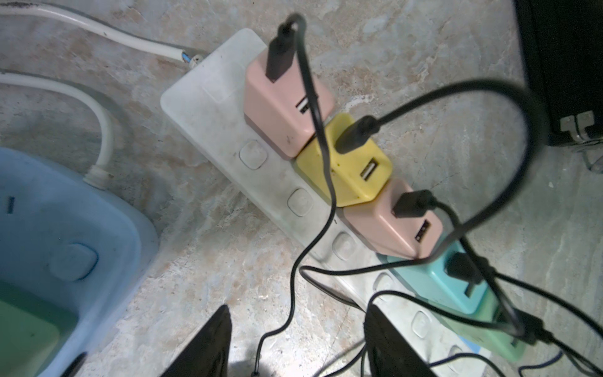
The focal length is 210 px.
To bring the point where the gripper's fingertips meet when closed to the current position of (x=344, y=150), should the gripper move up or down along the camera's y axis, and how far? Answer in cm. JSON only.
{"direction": "up", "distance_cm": 6.8}

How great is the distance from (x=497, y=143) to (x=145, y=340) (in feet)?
1.204

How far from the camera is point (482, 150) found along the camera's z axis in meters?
0.231

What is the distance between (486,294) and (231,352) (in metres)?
0.163

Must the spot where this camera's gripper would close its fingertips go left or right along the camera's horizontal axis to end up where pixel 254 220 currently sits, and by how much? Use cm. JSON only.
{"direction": "left", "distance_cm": 3.3}

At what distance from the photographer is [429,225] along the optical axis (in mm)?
111

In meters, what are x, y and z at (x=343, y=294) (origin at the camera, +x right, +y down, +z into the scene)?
(0.037, 0.078, 0.172)

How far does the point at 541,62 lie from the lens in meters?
0.259

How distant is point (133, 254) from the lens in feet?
0.377

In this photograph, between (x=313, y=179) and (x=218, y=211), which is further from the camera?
(x=218, y=211)

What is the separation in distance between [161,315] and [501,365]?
31.2 cm

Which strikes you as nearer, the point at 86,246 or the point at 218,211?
the point at 86,246

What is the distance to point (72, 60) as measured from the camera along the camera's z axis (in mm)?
141

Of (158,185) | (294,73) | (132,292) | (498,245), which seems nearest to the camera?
(294,73)

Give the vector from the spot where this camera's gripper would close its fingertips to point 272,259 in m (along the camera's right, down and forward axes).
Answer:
(-0.019, -0.002, 0.065)

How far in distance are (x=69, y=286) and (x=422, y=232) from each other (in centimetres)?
18.1

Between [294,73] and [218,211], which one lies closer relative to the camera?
[294,73]

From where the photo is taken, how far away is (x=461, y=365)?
0.162m

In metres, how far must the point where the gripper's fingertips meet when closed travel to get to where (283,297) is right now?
0.070

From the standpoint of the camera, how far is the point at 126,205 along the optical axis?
12.5 cm

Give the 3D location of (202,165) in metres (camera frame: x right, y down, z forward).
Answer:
(-0.070, -0.018, 0.153)

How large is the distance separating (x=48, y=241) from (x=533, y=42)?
0.488 metres

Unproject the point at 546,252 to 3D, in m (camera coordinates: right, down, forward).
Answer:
(0.285, 0.064, 0.240)

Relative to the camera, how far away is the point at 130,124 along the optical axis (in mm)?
145

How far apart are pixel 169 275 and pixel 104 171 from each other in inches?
2.83

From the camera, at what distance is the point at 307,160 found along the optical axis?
0.118 m

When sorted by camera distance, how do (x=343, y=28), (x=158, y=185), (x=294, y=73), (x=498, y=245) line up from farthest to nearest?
(x=498, y=245) > (x=343, y=28) > (x=158, y=185) > (x=294, y=73)
